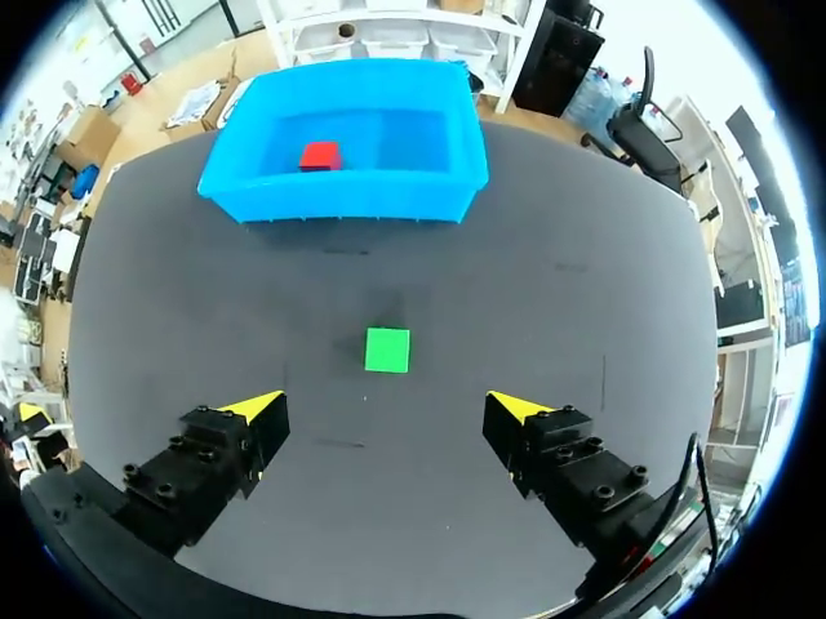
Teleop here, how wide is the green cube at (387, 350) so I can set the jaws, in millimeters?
30 millimeters
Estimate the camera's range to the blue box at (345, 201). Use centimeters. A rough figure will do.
20 centimeters
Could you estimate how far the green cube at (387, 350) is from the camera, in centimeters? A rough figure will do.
18 centimeters
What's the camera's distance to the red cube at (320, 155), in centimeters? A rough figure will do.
21 centimeters
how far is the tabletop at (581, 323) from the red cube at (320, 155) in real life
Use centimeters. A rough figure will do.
28 centimeters
